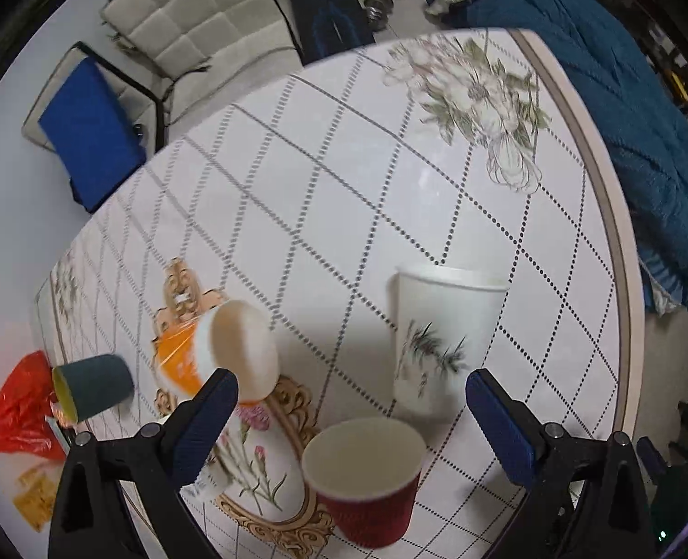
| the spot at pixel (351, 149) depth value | 8.4 in. |
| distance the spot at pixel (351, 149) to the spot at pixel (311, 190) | 1.9 in. |
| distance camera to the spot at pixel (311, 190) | 8.7 in. |
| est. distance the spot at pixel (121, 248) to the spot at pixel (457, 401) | 15.2 in. |
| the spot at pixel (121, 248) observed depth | 10.6 in. |
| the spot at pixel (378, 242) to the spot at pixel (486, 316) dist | 4.0 in. |
